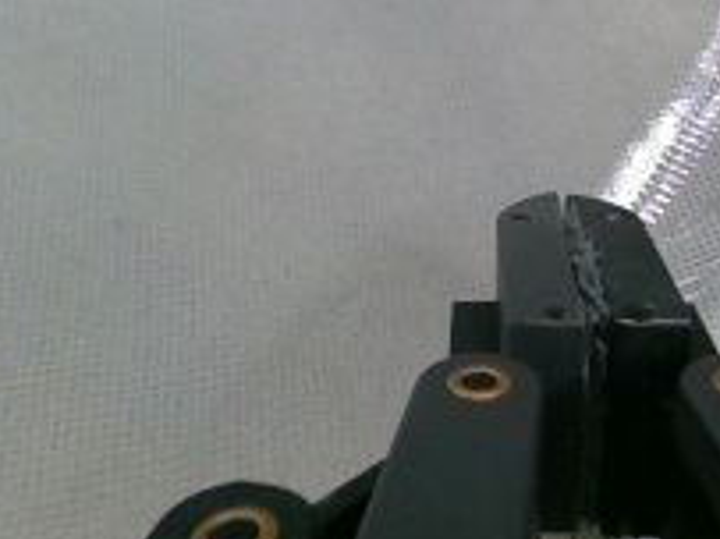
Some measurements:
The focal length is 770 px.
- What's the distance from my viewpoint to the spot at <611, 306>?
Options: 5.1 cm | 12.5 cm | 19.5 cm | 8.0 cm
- 8.0 cm
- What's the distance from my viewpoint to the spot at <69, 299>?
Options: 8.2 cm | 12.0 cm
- 12.0 cm
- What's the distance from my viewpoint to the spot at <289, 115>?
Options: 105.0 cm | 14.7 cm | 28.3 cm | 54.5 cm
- 14.7 cm
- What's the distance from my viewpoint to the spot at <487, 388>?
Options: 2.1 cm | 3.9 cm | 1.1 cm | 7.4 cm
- 7.4 cm
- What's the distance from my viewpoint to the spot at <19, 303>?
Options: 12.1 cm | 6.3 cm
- 12.1 cm
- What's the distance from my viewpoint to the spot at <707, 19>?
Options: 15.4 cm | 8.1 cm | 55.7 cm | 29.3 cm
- 15.4 cm
